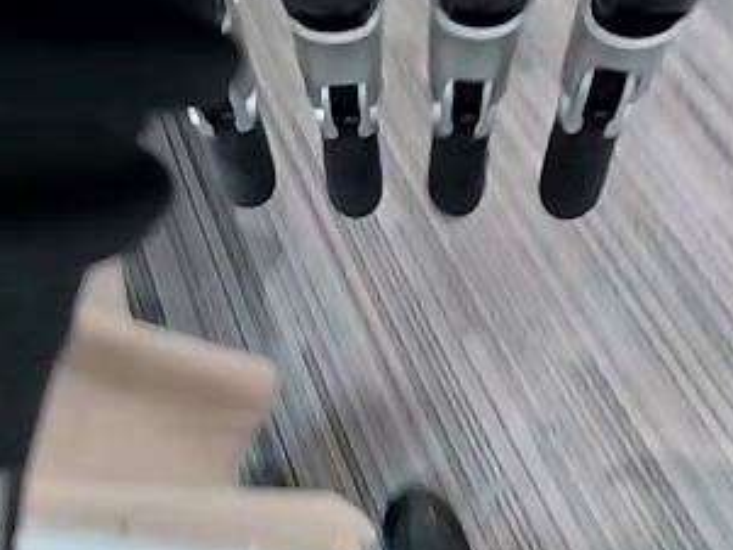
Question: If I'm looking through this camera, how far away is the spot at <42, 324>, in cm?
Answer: Roughly 6.8cm.

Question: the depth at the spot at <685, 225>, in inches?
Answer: Roughly 25.6in.

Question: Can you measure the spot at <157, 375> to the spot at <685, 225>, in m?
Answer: Roughly 0.453m.

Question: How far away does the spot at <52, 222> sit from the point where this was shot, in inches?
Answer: Roughly 2.4in.

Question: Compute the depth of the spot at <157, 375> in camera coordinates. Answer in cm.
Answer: Roughly 44.0cm.

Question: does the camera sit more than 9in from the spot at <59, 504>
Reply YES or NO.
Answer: YES.

